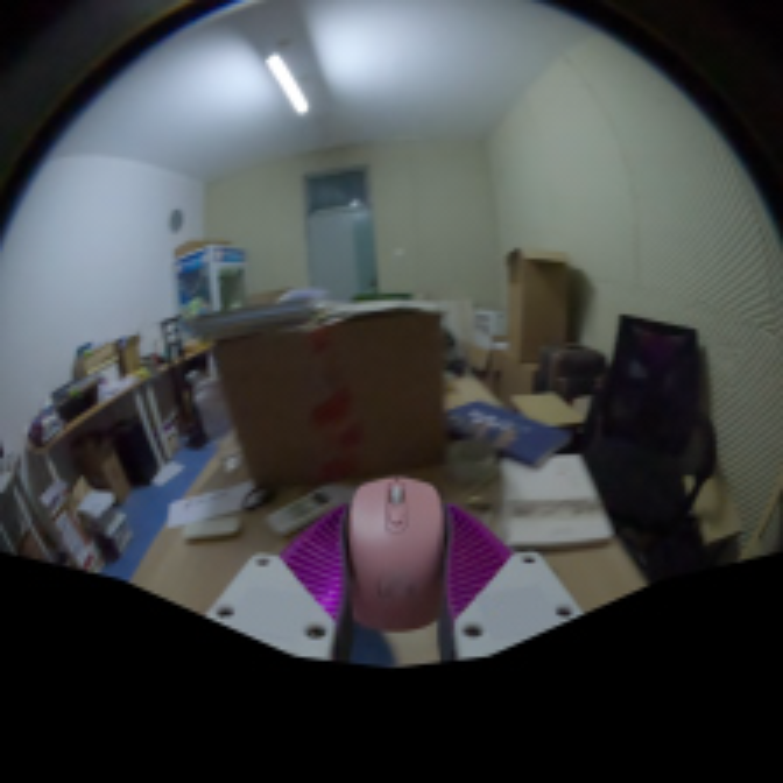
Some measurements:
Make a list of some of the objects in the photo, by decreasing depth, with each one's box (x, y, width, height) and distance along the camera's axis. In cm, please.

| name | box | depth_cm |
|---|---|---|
| white box | [472, 311, 35, 39] | 329.6 |
| fish tank | [175, 245, 70, 80] | 279.0 |
| tall cardboard box | [507, 248, 63, 116] | 186.2 |
| white paper sheet | [154, 461, 28, 25] | 186.1 |
| black bag | [535, 343, 73, 59] | 159.9 |
| blue book | [447, 402, 123, 63] | 61.4 |
| large cardboard box | [213, 311, 231, 175] | 53.4 |
| white paper sheet | [168, 482, 84, 46] | 53.1 |
| white remote control | [266, 486, 87, 49] | 49.6 |

